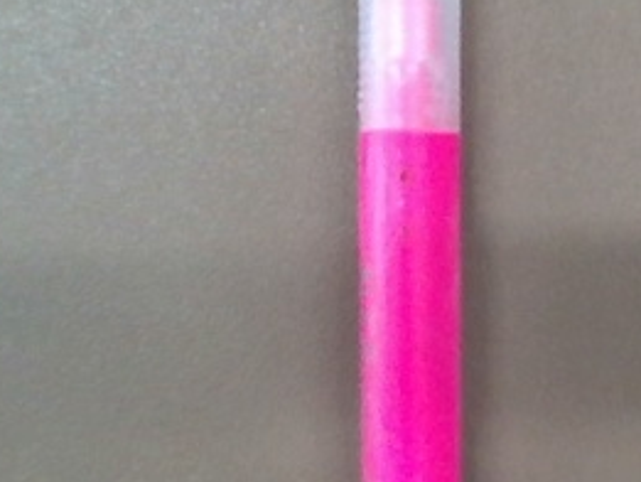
depth of pixel x=82, y=165 ... 163 millimetres
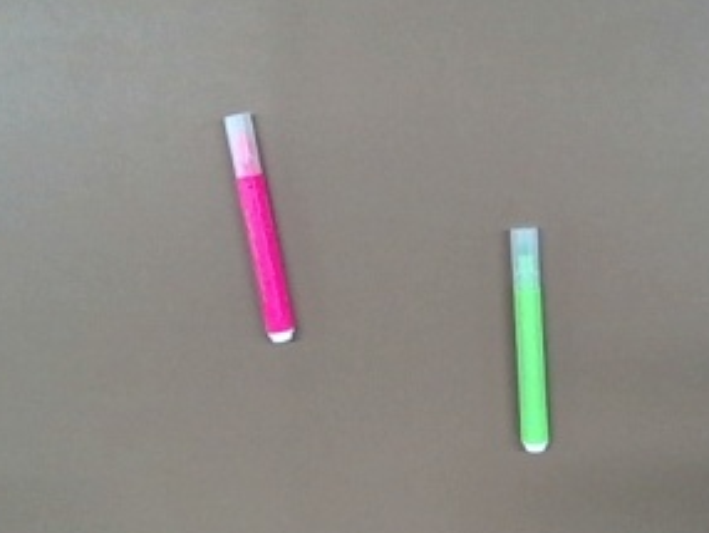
depth of pixel x=323, y=1 ... 549 millimetres
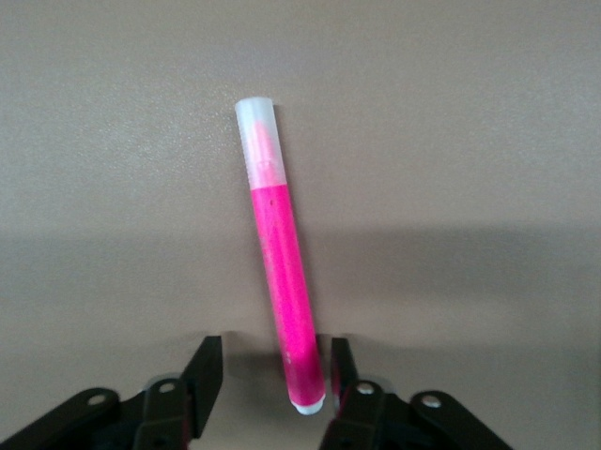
depth of pixel x=439, y=118 ... 152 millimetres
